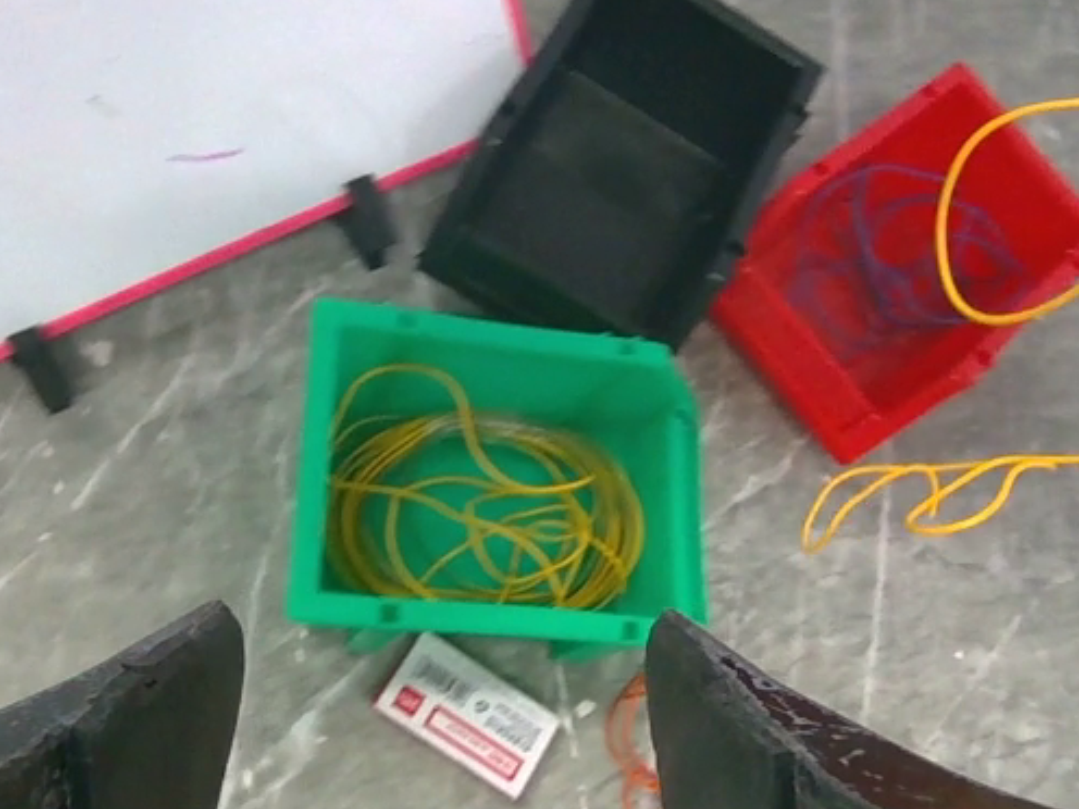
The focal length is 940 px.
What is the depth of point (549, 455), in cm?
43.2
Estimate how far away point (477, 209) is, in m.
0.440
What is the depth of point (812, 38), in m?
0.563
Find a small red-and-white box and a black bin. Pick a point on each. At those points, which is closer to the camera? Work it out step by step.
Small red-and-white box: at (447, 699), depth ≈ 38.1 cm
Black bin: at (588, 231), depth ≈ 48.0 cm
Compare the depths: 38.1 < 48.0
Closer to the camera: small red-and-white box
